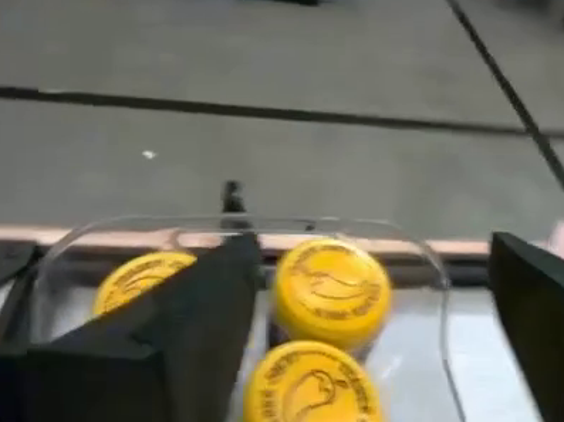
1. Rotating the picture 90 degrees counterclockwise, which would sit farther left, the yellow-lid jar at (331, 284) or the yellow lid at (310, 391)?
the yellow-lid jar
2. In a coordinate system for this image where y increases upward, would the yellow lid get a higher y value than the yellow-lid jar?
no
